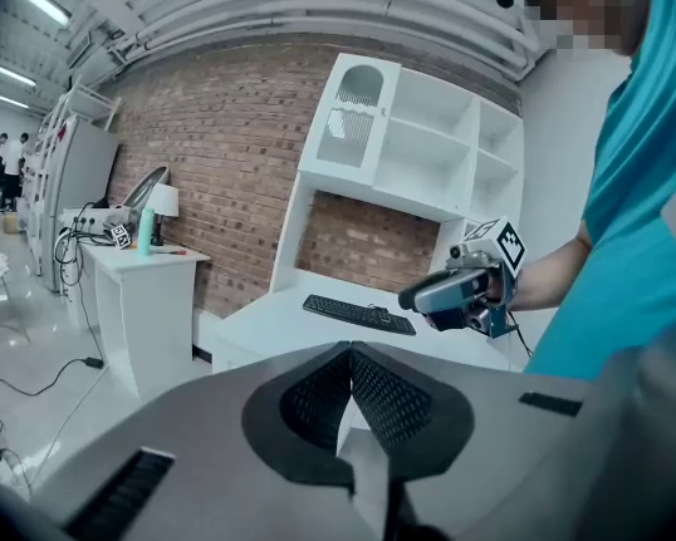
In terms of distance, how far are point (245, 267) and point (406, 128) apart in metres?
1.096

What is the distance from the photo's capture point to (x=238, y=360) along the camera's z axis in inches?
16.23

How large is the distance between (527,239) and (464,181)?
54.5cm

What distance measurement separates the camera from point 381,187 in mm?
661

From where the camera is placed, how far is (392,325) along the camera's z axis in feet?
2.294

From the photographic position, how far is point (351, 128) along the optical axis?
632mm

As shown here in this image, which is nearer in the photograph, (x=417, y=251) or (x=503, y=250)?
(x=503, y=250)

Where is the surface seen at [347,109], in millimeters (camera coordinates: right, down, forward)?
(29, -640, 607)

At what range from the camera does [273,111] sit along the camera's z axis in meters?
0.912

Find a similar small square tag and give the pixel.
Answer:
(122,237)

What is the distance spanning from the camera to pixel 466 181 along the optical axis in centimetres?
64.1

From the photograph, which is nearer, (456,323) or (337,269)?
(456,323)

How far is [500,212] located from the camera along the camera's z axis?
72.2 cm

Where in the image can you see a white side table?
[137, 299]

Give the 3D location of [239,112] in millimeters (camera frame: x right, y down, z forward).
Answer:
(-661, -1006, 924)

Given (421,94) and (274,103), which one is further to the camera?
(274,103)

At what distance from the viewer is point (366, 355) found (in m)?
0.092

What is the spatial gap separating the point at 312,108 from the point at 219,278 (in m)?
1.175

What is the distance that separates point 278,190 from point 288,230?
402 mm
